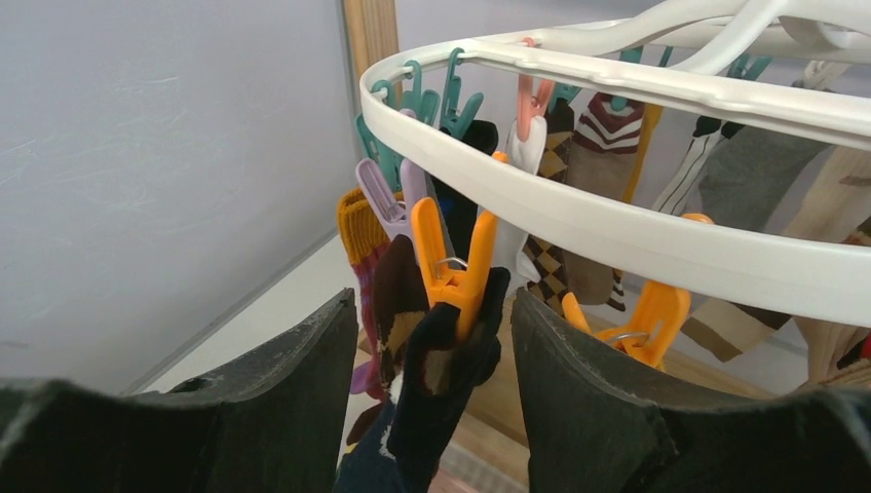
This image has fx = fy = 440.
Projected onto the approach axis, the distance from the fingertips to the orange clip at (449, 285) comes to 1.8 centimetres.
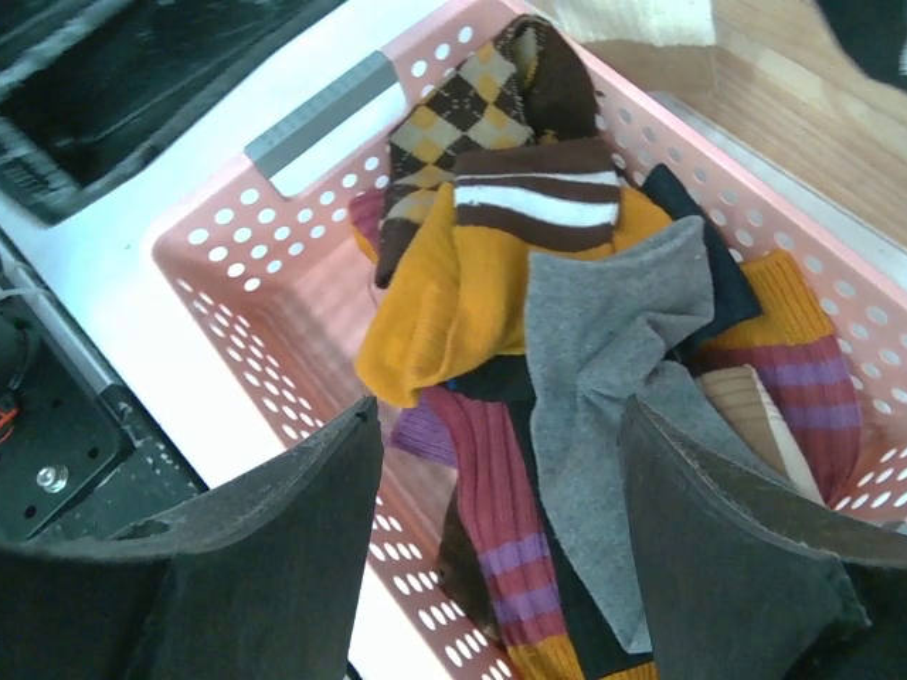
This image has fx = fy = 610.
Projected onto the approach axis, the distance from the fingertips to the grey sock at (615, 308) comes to 6.9 centimetres.
